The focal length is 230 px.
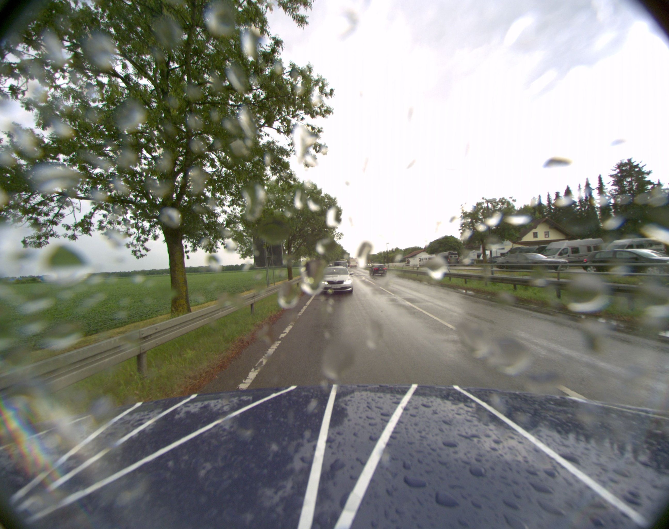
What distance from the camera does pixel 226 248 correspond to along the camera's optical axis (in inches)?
522

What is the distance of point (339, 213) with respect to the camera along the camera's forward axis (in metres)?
30.2

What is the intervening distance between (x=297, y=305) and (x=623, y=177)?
65229 millimetres

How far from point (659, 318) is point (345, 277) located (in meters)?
10.1

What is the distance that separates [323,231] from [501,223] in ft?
76.7

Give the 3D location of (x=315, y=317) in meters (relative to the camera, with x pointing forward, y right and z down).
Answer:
(7.45, -0.66, 1.58)

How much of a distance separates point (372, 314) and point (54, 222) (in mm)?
9802

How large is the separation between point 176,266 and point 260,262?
7.50 meters

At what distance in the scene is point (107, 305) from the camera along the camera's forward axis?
20393 mm

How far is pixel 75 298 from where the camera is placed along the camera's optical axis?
2853 centimetres

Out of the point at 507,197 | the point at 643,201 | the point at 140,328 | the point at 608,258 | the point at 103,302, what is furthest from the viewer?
the point at 643,201

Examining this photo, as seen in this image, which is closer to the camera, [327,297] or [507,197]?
[327,297]

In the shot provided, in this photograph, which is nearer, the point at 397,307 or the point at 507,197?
the point at 397,307

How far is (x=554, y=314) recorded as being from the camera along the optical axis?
7262 millimetres

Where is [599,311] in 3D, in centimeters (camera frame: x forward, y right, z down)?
(662, 744, 125)

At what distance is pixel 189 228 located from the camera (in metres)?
7.80

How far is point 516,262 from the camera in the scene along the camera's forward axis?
761 inches

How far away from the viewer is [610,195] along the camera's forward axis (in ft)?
136

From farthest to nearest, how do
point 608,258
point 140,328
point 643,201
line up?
point 643,201 → point 608,258 → point 140,328

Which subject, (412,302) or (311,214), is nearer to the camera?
(412,302)

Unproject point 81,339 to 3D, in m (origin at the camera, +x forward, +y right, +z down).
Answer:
(10.78, -11.68, 3.29)

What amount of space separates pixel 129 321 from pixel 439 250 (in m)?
55.0

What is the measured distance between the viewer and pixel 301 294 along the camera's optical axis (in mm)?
12543
